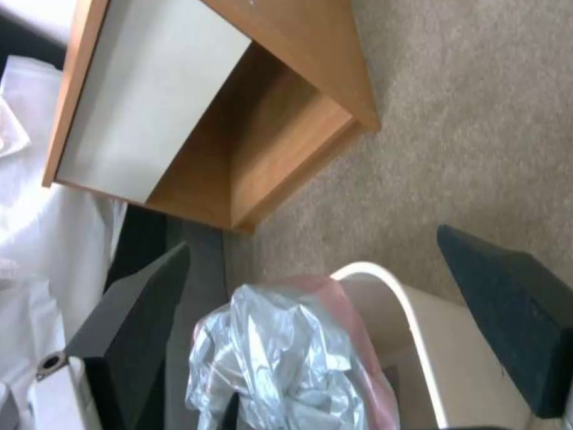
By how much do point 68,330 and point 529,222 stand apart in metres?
0.678

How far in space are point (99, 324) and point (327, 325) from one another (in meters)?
0.178

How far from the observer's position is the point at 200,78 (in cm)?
40.8

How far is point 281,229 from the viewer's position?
2.317 feet

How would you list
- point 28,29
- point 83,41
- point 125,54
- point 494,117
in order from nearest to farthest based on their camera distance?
point 83,41 → point 125,54 → point 494,117 → point 28,29

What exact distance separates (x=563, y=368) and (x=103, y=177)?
597 mm

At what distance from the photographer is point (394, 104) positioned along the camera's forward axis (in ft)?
1.771

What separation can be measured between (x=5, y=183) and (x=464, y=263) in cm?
70.3

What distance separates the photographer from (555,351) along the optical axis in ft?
0.238

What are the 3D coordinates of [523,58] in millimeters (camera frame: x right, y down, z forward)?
(322, -159, 404)

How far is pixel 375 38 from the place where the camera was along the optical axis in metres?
0.593

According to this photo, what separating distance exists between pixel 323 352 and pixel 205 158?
0.587 metres

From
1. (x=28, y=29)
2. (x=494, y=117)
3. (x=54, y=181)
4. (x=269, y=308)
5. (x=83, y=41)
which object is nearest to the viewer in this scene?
(x=269, y=308)

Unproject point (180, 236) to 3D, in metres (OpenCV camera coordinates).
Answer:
(-0.267, 0.039, 0.771)

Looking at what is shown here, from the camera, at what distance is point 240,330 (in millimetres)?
284

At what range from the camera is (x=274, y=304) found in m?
0.262

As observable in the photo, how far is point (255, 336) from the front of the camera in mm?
269

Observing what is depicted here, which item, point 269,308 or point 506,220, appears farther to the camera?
point 506,220

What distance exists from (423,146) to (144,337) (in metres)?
0.495

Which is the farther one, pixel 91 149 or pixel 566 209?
pixel 91 149

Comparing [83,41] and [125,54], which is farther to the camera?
[125,54]

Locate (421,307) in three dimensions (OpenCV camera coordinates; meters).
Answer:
(0.090, 0.046, 0.200)

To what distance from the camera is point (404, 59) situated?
539 millimetres
